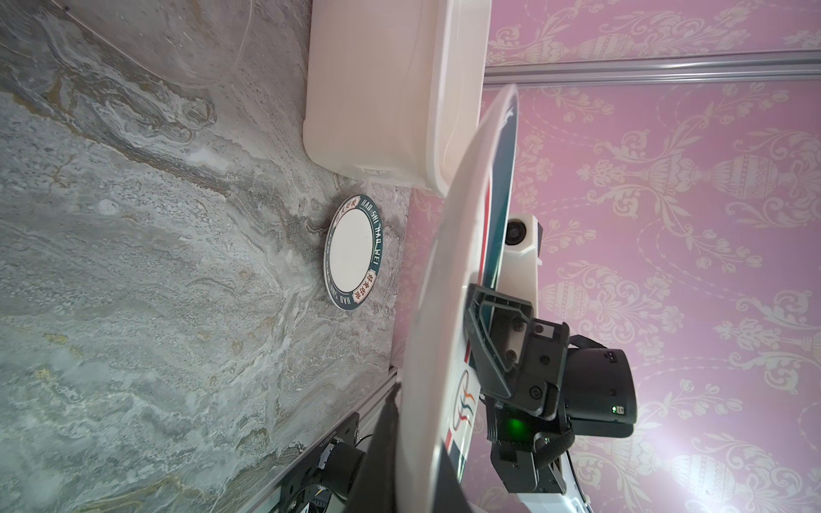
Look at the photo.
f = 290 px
Best lateral move for the gripper to line up with the white dark-rimmed plate at (352,262): left.
For the white plastic bin at (394,54) versus the white dark-rimmed plate at (352,262) in the camera frame, the vertical direction is up.
toward the white dark-rimmed plate at (352,262), the camera-relative depth direction for the white plastic bin at (394,54): farther
